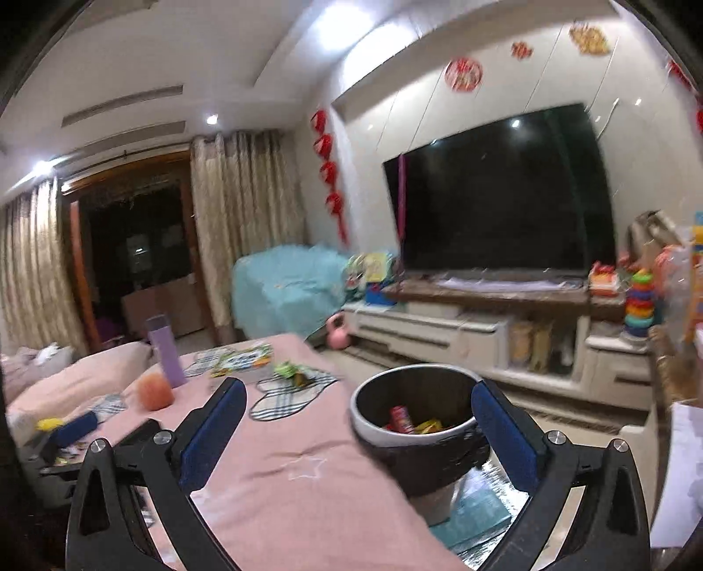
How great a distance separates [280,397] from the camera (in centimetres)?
49.2

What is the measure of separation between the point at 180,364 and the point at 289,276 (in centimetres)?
148.8

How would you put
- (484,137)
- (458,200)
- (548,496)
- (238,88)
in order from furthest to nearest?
(238,88) > (458,200) > (484,137) > (548,496)

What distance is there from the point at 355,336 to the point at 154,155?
264.0 centimetres

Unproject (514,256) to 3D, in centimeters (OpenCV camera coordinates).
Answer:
(71.5, -20.6, 106.6)

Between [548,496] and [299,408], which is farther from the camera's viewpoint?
[299,408]

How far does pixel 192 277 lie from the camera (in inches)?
132.27

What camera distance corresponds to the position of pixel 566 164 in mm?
710

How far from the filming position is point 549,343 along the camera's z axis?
900mm

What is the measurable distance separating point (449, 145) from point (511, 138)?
0.344 m

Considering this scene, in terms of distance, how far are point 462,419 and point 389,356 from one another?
131.1cm

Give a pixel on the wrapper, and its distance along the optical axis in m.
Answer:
[295, 373], 0.508 m

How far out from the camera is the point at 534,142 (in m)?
0.790

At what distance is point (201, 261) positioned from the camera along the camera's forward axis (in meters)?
2.343

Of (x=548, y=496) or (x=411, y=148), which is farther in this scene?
(x=411, y=148)

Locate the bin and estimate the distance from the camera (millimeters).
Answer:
[373,432], 308 millimeters

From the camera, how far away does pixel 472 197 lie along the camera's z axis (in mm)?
1140

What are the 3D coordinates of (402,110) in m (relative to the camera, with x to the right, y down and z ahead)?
(0.306, -1.288, 1.476)

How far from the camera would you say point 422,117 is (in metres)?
1.378
